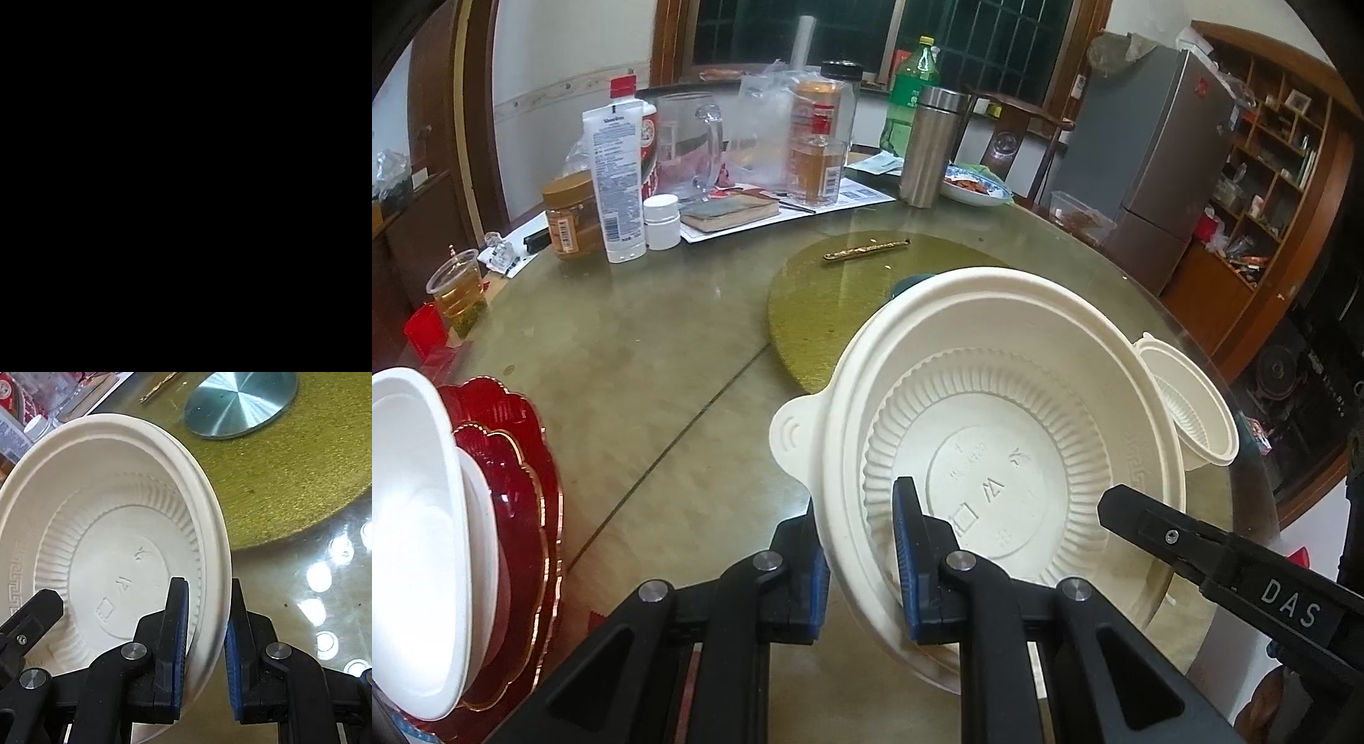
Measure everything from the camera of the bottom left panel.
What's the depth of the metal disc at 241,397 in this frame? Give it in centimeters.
The depth is 27.9 centimeters.
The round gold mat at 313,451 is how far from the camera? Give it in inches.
Its depth is about 8.8 inches.
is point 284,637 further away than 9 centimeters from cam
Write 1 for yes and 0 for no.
1
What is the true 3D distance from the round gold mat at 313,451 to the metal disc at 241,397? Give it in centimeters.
~10.0 centimeters
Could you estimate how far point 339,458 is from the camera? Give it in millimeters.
210 millimeters.
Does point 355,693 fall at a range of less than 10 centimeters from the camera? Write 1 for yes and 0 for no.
1
